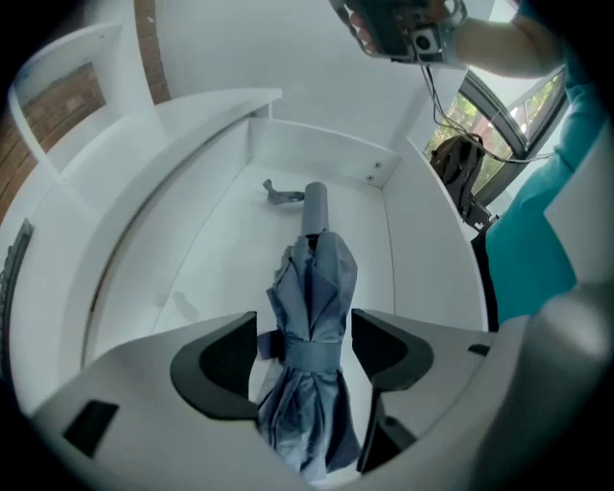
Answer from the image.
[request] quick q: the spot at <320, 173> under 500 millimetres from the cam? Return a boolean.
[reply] True
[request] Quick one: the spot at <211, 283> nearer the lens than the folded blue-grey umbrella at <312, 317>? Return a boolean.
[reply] False
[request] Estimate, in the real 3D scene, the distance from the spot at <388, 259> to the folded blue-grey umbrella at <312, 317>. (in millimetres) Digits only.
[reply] 179
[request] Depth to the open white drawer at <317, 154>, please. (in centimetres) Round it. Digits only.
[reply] 26
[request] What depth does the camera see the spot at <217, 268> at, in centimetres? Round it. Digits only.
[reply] 17
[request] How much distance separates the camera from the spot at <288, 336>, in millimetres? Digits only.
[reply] 86
